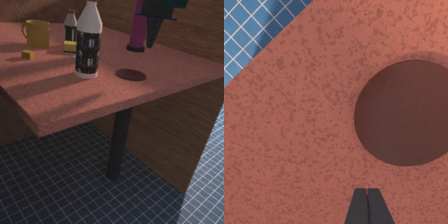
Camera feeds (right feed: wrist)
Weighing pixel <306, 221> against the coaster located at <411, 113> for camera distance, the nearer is the coaster located at <411, 113>.
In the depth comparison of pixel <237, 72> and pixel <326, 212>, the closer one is pixel <326, 212>.
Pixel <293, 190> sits twenty-eight centimetres from the camera.
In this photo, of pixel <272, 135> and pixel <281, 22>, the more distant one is pixel <281, 22>.
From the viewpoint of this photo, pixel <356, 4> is twenty-one centimetres away.
